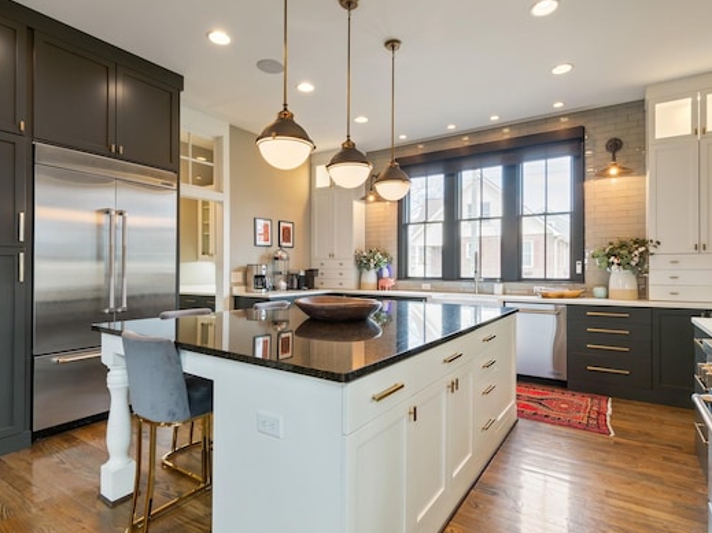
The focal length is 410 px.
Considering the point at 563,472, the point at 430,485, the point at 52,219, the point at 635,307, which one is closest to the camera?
the point at 430,485

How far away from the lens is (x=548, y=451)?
2768mm

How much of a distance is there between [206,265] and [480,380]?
5.28 meters

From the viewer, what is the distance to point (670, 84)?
3.82m

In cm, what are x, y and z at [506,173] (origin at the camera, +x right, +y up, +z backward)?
(190, 118, -520)

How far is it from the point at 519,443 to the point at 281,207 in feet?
13.9

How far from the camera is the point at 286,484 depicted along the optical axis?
1393 mm

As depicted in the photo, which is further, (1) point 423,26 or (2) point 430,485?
(1) point 423,26

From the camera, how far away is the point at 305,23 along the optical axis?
2.97m

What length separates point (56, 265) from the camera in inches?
118

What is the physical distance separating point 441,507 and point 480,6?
3.03 m

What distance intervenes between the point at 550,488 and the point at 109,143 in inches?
155

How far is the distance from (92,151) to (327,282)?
11.8 feet

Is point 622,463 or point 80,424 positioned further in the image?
point 80,424

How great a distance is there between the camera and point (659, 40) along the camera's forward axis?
3.17 meters

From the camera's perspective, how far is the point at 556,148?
4748 mm

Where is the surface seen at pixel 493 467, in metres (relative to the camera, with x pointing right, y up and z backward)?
(0.84, -1.23, -2.54)

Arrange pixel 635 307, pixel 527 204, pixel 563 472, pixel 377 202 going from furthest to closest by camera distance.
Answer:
pixel 377 202
pixel 527 204
pixel 635 307
pixel 563 472

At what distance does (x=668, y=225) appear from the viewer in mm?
3819

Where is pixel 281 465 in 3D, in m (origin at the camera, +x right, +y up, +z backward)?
(-0.25, -0.67, -1.40)

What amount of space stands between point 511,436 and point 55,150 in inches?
153

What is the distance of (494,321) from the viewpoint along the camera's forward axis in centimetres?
255

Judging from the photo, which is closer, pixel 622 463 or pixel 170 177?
pixel 622 463
